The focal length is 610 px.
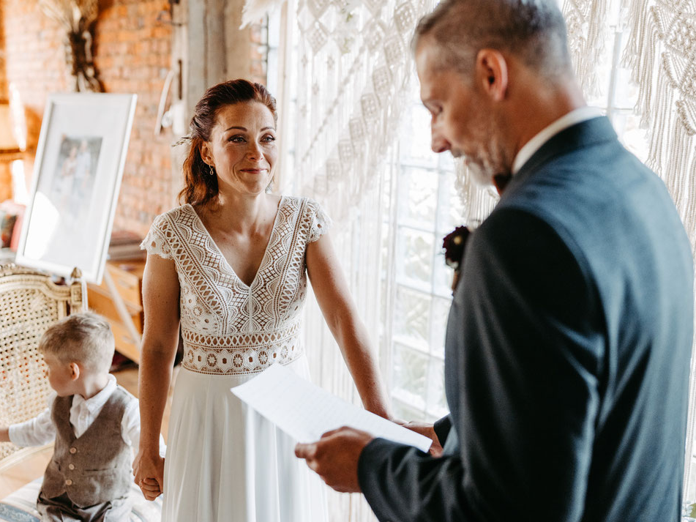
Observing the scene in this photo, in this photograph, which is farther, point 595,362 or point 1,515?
point 1,515

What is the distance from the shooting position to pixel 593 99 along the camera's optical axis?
1.46m

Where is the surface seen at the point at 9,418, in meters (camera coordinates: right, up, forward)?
(-1.12, -0.52, 2.06)

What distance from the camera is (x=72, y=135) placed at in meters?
2.98

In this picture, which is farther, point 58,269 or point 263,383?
point 58,269

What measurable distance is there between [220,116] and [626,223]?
1116 mm

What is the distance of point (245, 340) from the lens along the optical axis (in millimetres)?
1517

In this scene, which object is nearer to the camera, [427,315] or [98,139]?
[427,315]

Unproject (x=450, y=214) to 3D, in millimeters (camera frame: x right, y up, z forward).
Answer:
(339, 155, 2024)

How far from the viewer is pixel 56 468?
1690mm

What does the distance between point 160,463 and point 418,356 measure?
0.98m

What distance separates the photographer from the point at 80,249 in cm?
281

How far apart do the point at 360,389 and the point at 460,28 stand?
1062mm

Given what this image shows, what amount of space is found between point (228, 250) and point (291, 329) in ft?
0.85

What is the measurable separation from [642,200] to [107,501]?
1570mm

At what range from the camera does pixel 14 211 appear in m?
5.27

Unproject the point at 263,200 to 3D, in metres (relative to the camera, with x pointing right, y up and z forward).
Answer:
(-0.22, 0.16, 1.62)

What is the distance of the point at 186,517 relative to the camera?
1485 millimetres

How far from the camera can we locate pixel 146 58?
3994 millimetres

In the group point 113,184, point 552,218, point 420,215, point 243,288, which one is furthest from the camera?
point 113,184

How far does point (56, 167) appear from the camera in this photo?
3.00 m

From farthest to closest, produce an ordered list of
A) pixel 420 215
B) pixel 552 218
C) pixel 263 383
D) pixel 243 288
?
1. pixel 420 215
2. pixel 243 288
3. pixel 263 383
4. pixel 552 218

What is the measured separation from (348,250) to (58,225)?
5.13ft
